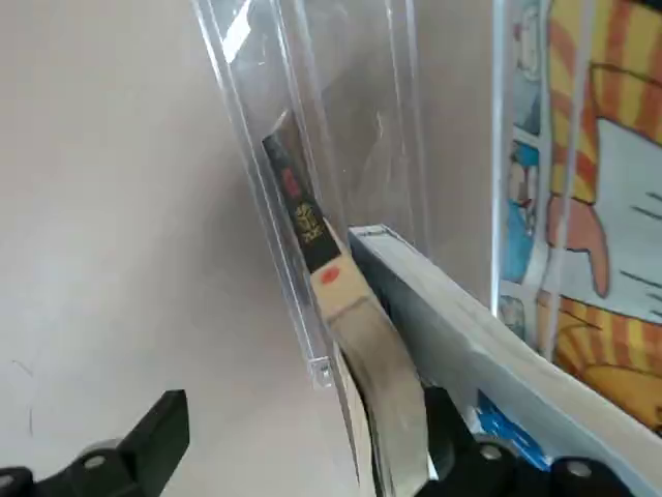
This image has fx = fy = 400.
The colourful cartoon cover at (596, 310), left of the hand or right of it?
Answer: Right
